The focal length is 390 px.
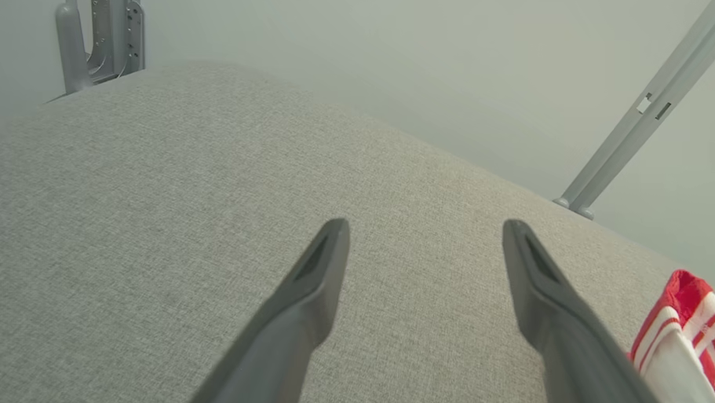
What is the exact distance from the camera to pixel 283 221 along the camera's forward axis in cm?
28.4

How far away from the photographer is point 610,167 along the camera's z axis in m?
0.685

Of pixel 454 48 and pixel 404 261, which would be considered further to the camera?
pixel 454 48

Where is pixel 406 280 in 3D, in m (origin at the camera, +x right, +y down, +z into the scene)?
(0.036, 0.056, 0.271)

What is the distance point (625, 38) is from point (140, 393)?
2.480 ft

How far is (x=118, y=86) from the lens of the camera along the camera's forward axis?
366 mm

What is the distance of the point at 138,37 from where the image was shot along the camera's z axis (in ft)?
2.624

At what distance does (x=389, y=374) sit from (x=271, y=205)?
0.147 m

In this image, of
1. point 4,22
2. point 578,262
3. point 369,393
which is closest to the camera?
point 369,393

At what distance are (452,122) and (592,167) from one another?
0.293 meters

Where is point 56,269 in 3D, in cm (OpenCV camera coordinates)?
(-15.7, 3.6, 21.8)

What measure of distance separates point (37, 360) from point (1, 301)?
0.039 metres

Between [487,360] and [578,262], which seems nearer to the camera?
[487,360]

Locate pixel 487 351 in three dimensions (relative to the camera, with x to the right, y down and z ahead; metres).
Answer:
(0.086, 0.100, 0.244)

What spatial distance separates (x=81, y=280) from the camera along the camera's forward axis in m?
0.217

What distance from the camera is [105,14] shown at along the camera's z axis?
738 millimetres

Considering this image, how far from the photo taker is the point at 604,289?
32.8cm

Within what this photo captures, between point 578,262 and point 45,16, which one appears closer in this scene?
point 578,262

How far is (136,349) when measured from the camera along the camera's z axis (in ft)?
0.650

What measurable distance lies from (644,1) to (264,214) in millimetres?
660

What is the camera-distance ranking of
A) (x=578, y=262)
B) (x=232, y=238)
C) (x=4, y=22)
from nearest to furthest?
(x=232, y=238)
(x=578, y=262)
(x=4, y=22)

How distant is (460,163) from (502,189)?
0.187ft

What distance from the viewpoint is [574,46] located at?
1.983 ft
